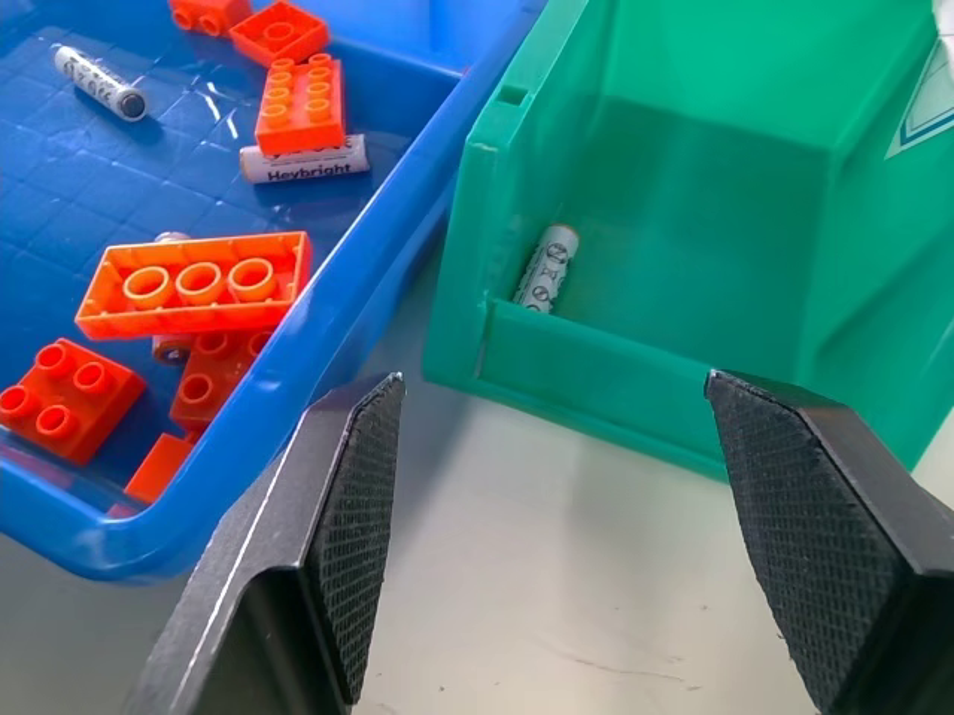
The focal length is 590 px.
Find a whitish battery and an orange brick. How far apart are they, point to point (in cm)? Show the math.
Whitish battery: at (544, 274), depth ≈ 20.8 cm
Orange brick: at (75, 395), depth ≈ 17.6 cm
Gap across the image ≈ 15.1 cm
Depth gap = 20.8 - 17.6 = 3.2 cm
Total distance = sqrt(gap across the image^2 + depth gap^2) = sqrt(15.1^2 + 3.2^2) = 15.4 cm
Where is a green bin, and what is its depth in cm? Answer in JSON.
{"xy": [707, 137], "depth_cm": 25.9}
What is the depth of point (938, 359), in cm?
13.3
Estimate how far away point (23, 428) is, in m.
0.170
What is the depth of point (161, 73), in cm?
27.0
